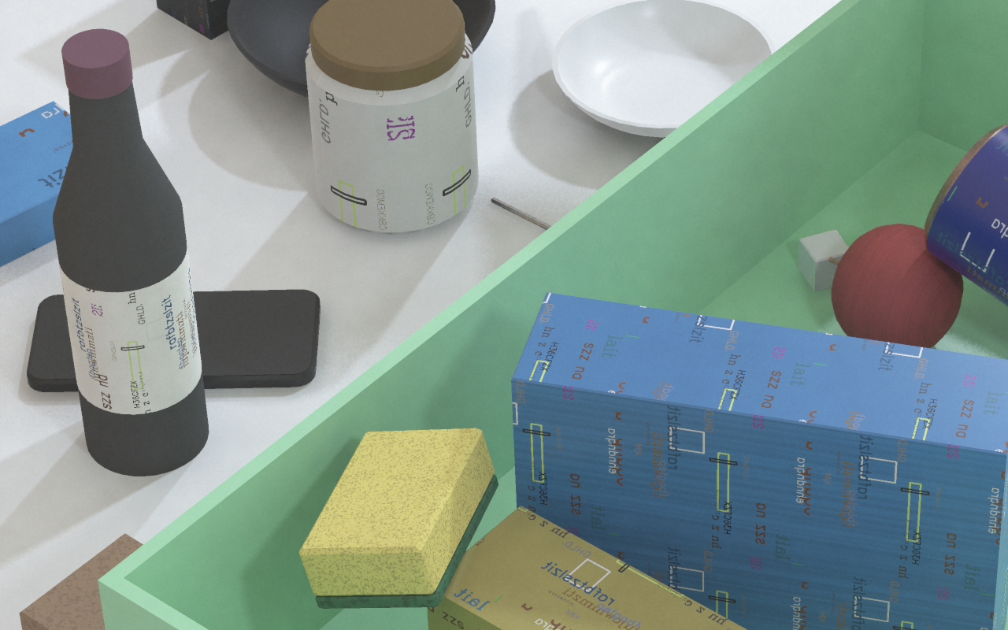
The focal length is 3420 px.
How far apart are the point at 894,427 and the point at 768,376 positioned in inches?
2.39

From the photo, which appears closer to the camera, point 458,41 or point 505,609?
point 505,609

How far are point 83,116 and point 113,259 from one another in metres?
0.071

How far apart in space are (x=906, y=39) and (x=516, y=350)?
1.037ft

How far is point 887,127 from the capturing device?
1.801 m

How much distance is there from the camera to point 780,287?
173.3 centimetres

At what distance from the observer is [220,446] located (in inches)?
65.36

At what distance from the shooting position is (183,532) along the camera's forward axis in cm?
144.1

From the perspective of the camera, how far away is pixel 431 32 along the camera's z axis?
1.734m

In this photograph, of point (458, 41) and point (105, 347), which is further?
point (458, 41)

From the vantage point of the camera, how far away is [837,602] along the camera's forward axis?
4.866ft

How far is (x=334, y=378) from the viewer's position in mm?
1696

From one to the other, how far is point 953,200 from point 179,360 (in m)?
0.372

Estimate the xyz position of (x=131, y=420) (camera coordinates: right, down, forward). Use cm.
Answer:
(-17.6, 5.0, 162.2)

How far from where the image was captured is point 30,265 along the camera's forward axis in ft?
5.814

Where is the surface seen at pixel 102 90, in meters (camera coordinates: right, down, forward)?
(-0.178, -0.100, 1.517)

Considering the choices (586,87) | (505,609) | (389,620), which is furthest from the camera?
(586,87)
